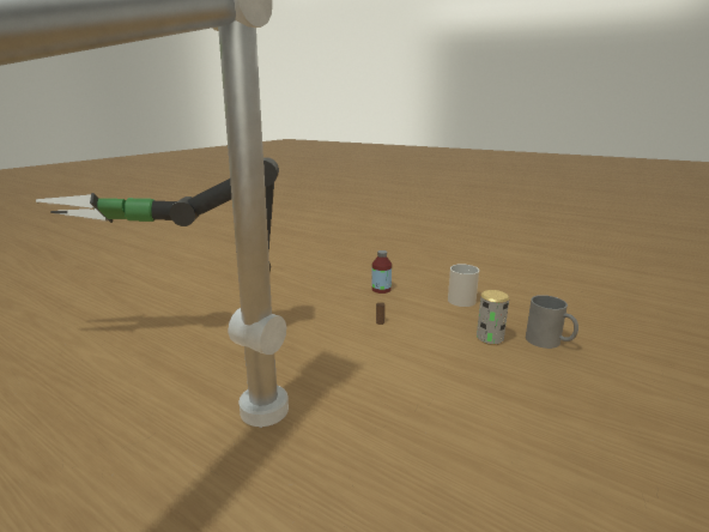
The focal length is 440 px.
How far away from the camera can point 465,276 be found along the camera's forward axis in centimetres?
125.6

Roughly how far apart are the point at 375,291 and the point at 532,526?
826mm

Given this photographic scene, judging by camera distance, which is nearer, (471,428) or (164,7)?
(164,7)

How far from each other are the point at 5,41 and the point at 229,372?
2.466 feet

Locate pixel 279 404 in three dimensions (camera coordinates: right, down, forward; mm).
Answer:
(-140, 259, 819)

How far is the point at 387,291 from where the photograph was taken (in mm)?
1379

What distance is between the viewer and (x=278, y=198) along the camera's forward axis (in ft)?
8.896

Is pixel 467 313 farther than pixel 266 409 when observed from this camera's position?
Yes

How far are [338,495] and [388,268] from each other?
771mm

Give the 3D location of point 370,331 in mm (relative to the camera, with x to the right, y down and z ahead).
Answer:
(42, 171, 1152)

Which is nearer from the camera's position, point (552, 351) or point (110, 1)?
point (110, 1)

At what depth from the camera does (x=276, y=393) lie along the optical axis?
829 millimetres

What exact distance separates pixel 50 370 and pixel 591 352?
49.21 inches

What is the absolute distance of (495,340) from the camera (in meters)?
1.082

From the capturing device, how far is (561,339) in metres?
1.072

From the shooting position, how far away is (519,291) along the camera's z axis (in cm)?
139.1

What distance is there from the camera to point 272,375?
0.808 metres
